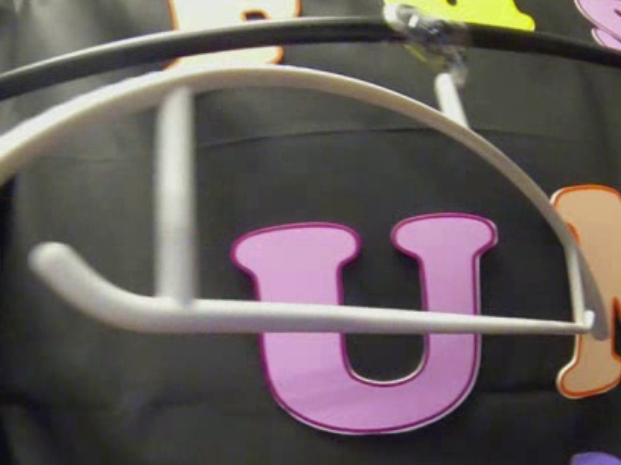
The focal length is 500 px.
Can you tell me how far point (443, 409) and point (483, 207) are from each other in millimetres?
291

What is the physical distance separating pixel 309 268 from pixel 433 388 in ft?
0.737

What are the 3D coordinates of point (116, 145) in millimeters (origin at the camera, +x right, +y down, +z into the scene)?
(-261, -152, 638)

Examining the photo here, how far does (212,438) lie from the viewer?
0.529 metres

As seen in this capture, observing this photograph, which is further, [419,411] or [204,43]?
[419,411]

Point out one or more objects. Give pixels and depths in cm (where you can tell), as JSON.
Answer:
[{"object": "bare white hanger", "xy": [215, 204]}, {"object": "black rail", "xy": [125, 50], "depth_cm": 21.6}]

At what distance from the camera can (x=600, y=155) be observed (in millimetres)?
608

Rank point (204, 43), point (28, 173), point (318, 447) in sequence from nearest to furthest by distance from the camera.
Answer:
point (204, 43), point (318, 447), point (28, 173)

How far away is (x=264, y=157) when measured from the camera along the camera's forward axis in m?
0.626

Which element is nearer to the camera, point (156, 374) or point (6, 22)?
point (156, 374)

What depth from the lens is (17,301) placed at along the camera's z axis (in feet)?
1.887

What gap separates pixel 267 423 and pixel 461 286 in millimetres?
306

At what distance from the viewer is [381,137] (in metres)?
0.625

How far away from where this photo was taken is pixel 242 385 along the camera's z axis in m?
0.550

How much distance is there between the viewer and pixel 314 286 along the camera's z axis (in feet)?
1.922

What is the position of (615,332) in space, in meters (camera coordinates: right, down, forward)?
(0.409, 0.115, 0.545)

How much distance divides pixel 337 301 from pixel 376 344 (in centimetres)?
7.6

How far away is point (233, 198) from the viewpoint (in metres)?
0.615
